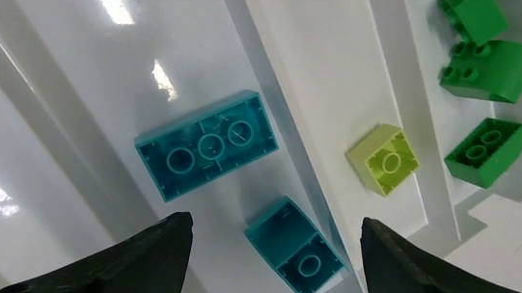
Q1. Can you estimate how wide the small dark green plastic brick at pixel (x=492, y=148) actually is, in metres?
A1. 0.037 metres

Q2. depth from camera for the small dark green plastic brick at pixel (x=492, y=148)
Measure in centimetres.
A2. 26.3 centimetres

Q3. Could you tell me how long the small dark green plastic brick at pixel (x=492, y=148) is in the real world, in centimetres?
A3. 5.2 centimetres

